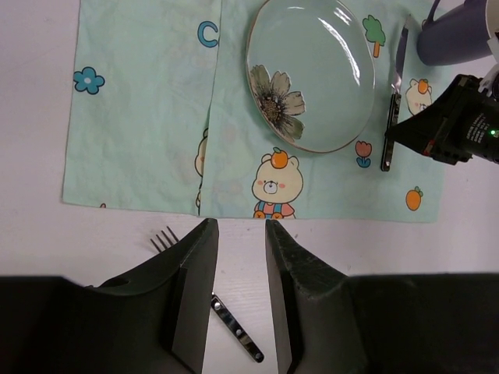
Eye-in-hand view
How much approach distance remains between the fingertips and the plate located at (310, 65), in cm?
28.7 cm
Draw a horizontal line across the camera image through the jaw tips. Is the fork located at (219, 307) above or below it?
Below
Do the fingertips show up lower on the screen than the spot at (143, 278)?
No
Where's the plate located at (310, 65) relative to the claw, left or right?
Right
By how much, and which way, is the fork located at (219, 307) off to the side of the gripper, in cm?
Left 3.0 cm
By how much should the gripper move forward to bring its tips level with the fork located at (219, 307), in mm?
33 mm
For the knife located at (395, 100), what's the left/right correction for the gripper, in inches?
Right 8.8 in
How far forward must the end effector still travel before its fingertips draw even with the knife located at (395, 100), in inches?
12.2 in
